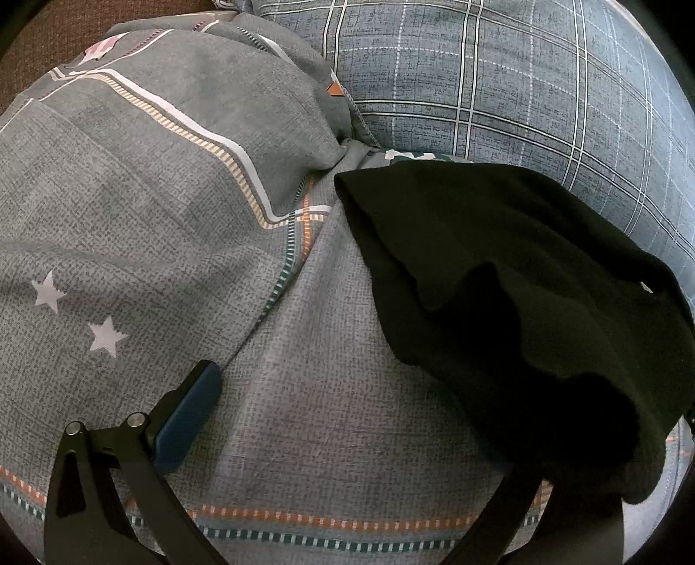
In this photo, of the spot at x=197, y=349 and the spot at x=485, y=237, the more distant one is the spot at x=485, y=237.
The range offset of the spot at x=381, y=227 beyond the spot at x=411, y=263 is 2.0 centimetres.
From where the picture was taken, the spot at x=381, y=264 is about 14.1 centimetres away.
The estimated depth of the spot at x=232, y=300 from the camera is 10.6 centimetres.
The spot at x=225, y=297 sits 10.4 centimetres from the camera.
